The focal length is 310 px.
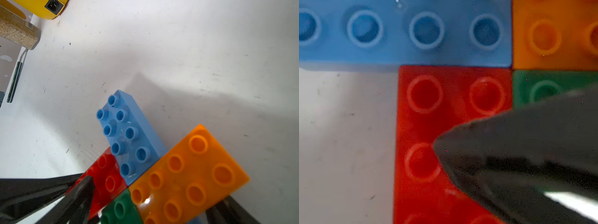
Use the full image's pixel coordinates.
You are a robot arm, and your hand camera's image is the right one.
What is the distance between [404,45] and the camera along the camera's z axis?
0.08m

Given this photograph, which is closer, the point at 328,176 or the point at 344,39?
the point at 344,39

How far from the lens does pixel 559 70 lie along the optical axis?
0.279ft

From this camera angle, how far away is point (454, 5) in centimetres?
8.5

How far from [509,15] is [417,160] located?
45 millimetres

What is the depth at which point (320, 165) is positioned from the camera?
120 millimetres

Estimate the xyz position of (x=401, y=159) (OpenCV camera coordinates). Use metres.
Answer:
(-0.012, 0.011, 0.085)

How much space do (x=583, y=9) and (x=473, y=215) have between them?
61mm

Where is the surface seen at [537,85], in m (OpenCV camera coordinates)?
(0.024, -0.007, 0.084)

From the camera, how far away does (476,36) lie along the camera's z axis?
0.09 meters

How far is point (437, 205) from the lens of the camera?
0.08m

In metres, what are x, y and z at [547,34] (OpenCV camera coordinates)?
(0.027, -0.020, 0.085)

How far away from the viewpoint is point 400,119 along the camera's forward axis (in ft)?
0.28

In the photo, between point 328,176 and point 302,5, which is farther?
point 328,176

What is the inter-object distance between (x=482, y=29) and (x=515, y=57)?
1.2cm

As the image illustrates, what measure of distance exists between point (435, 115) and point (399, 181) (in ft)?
0.06

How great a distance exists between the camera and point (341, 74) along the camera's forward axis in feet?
0.40

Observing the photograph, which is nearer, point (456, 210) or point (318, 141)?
point (456, 210)

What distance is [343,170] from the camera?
12.1 centimetres
